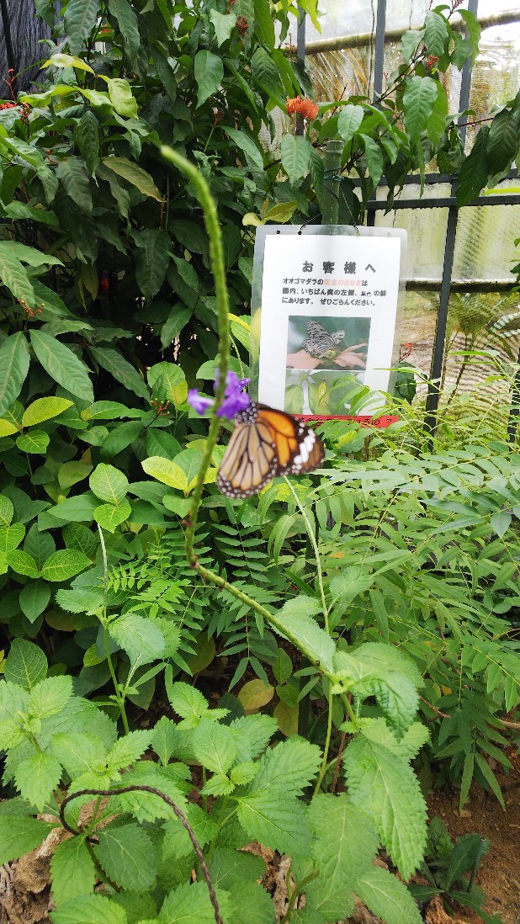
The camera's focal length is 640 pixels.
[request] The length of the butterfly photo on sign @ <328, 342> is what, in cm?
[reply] 10.8 cm
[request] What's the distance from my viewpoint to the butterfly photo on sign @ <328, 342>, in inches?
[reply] 33.8 in
